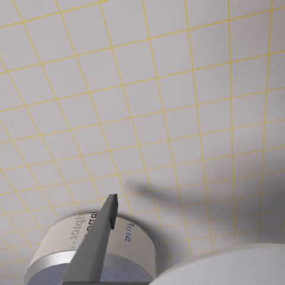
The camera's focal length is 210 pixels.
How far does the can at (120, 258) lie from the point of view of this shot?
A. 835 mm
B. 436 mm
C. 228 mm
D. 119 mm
D
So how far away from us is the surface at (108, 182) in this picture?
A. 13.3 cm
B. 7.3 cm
A
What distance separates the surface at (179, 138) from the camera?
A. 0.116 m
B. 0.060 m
A
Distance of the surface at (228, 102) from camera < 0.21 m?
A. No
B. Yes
B
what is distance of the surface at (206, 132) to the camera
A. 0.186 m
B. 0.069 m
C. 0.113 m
C
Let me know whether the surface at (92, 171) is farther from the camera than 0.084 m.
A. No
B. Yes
B
